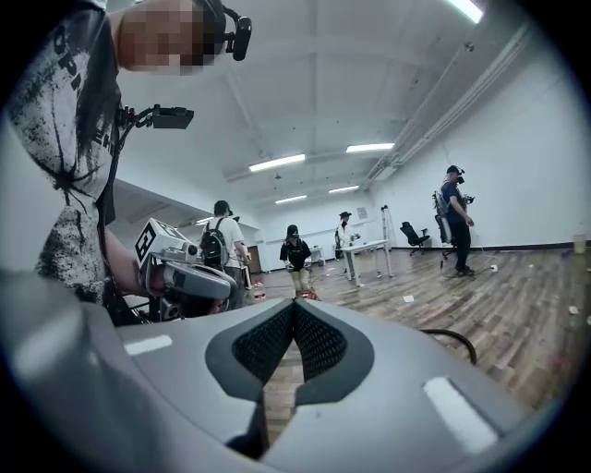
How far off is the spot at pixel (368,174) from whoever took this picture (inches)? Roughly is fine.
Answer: roughly 171 inches
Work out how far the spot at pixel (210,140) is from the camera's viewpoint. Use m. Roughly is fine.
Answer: roughly 2.59 meters
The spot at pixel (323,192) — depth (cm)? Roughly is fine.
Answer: roughly 527 centimeters
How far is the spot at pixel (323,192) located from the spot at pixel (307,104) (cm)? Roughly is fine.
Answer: roughly 332 centimeters
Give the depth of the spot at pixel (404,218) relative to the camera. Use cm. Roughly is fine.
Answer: roughly 412 centimeters
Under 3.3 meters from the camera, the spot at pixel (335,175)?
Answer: nope
